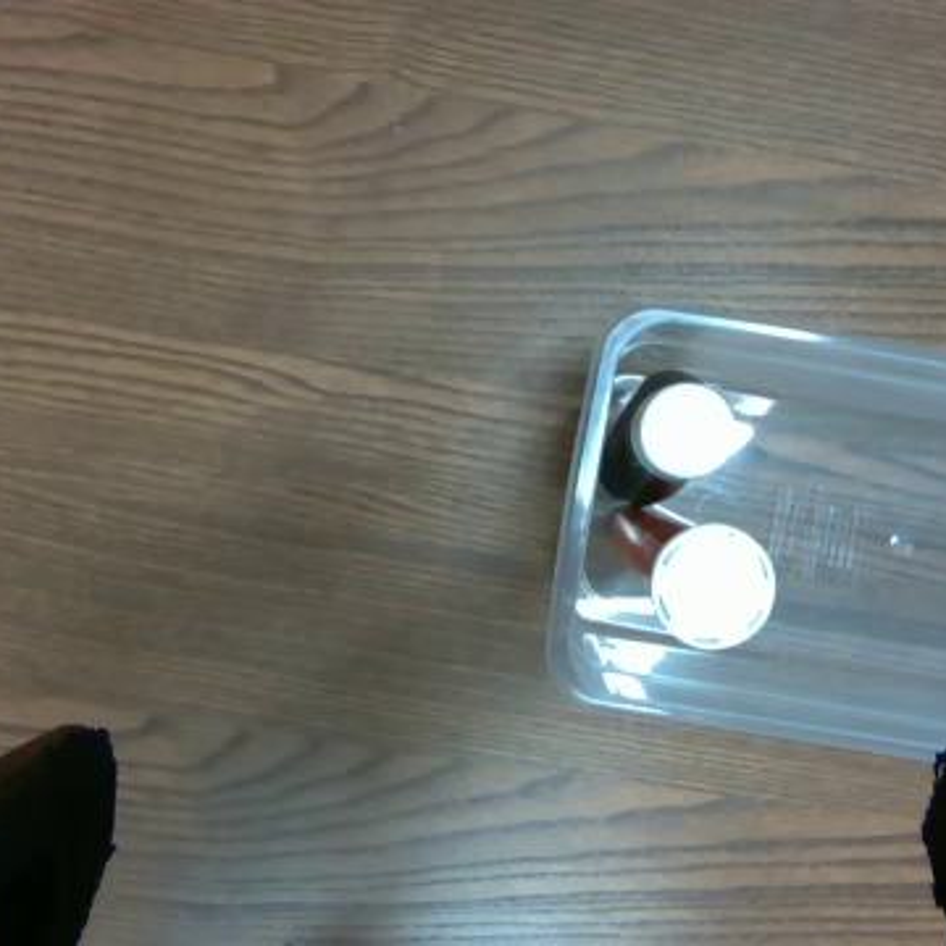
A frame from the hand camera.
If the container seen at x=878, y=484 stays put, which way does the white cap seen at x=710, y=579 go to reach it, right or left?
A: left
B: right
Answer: B
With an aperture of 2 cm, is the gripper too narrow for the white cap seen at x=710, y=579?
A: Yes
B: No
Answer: A
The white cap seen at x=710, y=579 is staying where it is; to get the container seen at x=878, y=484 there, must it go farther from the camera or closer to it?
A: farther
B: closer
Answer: B
